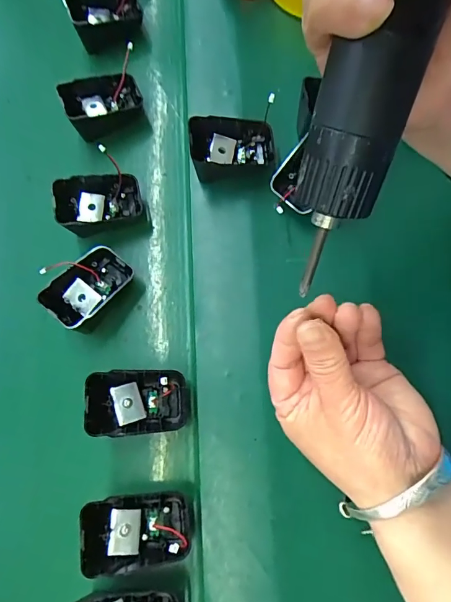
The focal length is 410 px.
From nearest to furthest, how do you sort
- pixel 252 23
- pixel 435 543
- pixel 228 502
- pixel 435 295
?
pixel 435 543
pixel 228 502
pixel 435 295
pixel 252 23

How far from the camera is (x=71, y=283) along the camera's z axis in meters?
0.328

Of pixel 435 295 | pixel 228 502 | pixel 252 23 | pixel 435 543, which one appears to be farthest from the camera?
pixel 252 23

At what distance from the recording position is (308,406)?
0.221 metres

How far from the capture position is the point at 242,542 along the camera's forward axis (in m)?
0.282

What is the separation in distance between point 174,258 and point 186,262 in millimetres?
12

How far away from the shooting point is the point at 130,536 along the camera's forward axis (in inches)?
11.00

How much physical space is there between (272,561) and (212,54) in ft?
1.389

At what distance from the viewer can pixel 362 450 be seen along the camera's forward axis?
200mm

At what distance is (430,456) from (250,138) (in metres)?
0.266

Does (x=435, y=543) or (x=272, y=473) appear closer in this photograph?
(x=435, y=543)

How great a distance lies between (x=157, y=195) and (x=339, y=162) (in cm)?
24.2

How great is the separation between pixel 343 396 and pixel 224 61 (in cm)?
32.7

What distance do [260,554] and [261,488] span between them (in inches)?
1.62

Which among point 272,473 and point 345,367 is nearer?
point 345,367

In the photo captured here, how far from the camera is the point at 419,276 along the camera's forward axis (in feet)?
1.082

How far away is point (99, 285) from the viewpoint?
1.099ft

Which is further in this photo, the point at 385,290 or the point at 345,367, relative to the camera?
the point at 385,290

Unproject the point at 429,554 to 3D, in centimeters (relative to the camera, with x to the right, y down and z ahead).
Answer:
(9.7, 12.0, 19.6)

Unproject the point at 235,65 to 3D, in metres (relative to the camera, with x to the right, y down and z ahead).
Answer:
(0.009, -0.216, 0.379)

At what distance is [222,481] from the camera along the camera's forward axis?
291 millimetres

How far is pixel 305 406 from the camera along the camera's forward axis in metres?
0.222

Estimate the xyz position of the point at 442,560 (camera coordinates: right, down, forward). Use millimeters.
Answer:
(101, 121, 194)
